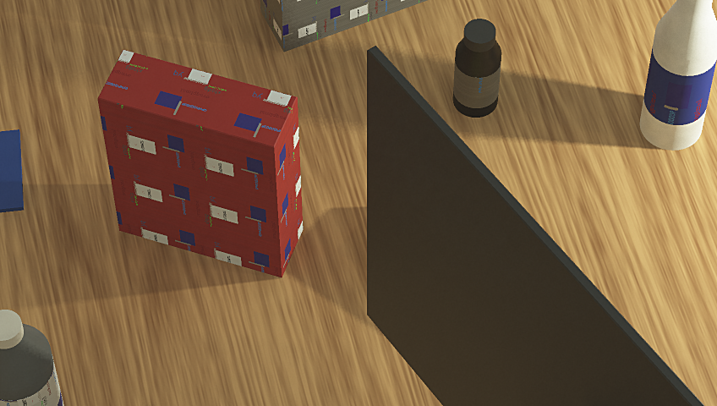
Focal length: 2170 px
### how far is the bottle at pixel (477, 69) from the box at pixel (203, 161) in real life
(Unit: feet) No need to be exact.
1 foot

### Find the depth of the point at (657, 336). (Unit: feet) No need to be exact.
6 feet

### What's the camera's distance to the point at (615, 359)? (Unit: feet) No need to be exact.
5 feet

